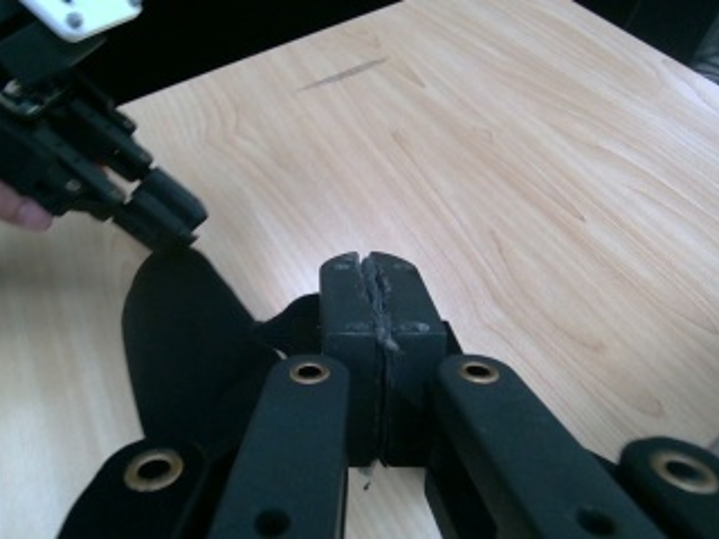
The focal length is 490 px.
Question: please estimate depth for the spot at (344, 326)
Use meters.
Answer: 0.078

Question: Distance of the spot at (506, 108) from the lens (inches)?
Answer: 15.8

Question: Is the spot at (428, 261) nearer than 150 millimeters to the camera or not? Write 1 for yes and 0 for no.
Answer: 0

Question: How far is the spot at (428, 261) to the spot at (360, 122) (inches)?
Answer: 5.7

